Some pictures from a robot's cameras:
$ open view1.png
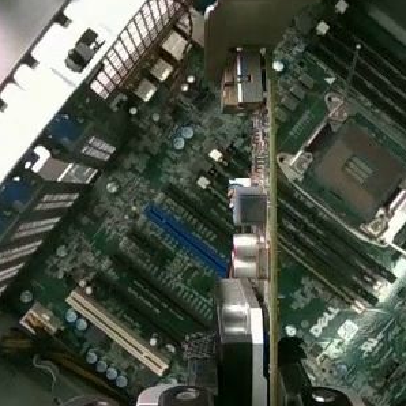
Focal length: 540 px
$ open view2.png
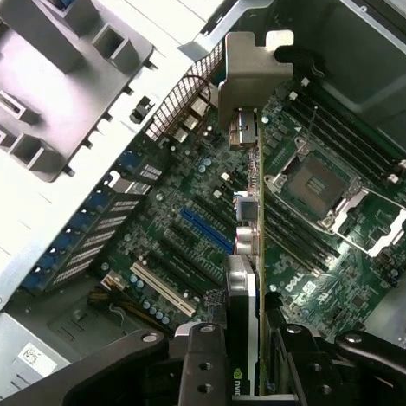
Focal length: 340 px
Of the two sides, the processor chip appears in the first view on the right.
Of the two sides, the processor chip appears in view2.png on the right.
